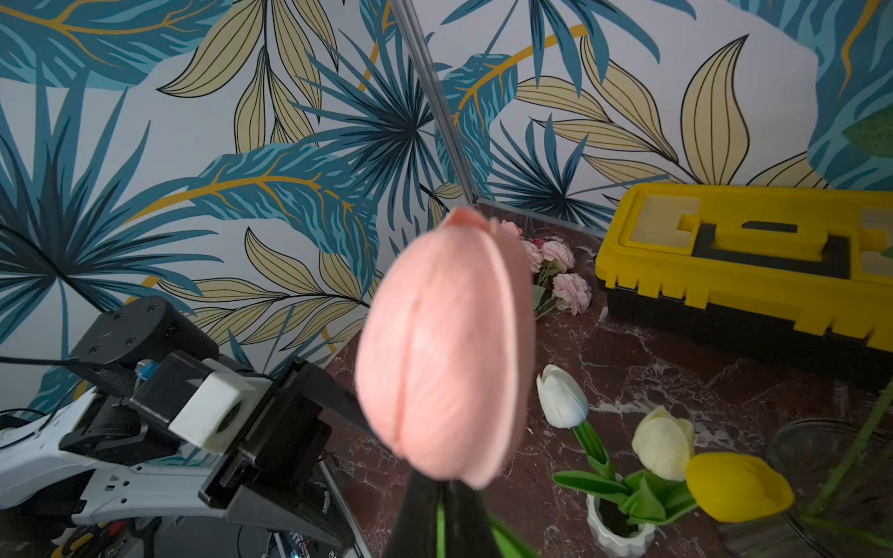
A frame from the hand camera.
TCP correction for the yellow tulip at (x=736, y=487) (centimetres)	right by 16.4 / down by 8.8
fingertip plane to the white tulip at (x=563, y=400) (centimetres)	11.6
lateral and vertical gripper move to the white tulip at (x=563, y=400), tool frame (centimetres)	right by 9.5 / down by 10.2
